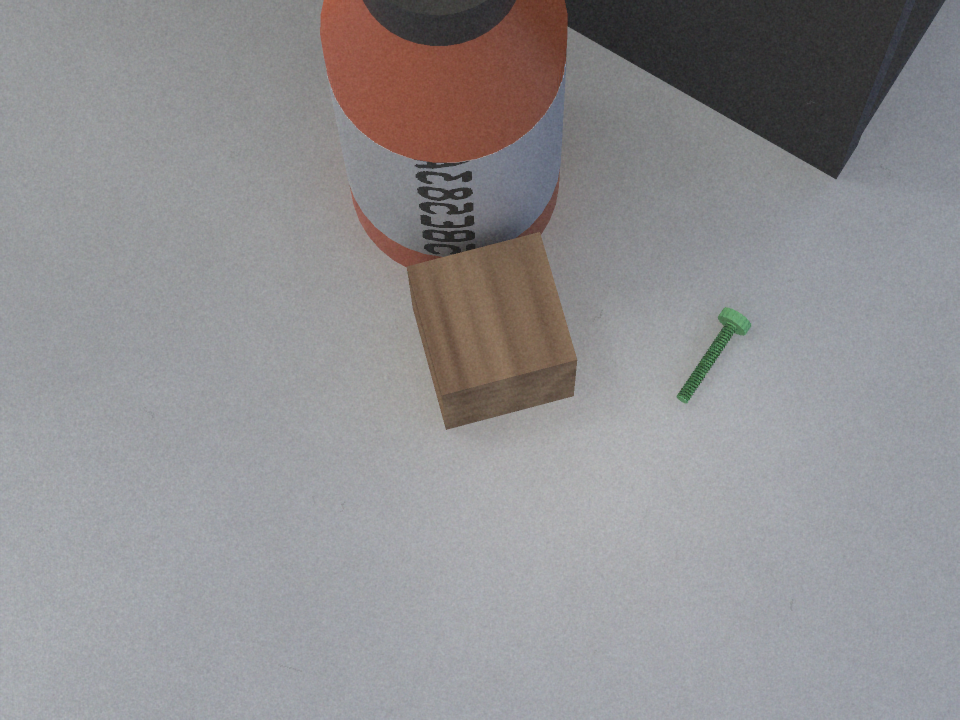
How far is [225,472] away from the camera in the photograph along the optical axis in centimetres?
48.6

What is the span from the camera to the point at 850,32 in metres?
0.436

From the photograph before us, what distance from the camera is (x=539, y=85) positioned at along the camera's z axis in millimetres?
418

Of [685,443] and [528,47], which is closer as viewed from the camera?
[528,47]

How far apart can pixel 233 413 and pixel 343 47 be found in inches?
4.17

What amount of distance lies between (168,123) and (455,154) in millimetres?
107

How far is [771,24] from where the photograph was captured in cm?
45.3

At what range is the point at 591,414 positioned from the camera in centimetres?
48.8

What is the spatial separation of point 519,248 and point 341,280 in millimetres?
49

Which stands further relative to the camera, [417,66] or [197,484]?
[197,484]

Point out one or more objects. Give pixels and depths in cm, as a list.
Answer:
- block (493, 330): 46.4 cm

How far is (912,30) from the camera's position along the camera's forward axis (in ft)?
1.646

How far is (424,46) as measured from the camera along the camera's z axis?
400 mm

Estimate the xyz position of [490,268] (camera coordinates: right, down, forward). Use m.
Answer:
(0.002, -0.019, 0.467)

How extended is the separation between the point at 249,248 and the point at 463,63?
0.366 feet

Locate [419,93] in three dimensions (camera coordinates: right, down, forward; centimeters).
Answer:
(-1.1, -4.9, 40.9)

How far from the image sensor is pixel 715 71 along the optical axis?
0.488 m

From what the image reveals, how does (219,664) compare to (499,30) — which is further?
(219,664)
